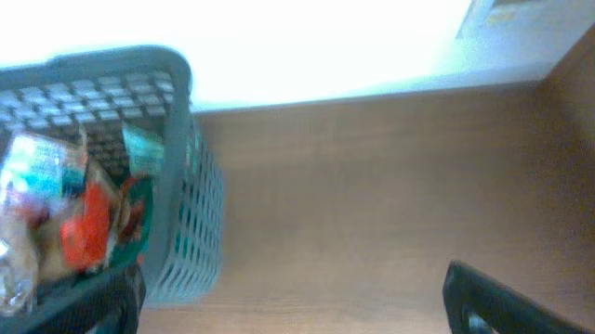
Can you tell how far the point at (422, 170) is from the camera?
About 54.7 cm

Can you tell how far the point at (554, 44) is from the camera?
About 54.6 cm

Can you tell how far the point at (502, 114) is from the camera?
About 58.2 cm

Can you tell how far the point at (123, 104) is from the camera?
About 42.2 cm

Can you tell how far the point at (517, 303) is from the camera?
About 6.6 cm

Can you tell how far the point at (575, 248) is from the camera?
About 46.2 cm

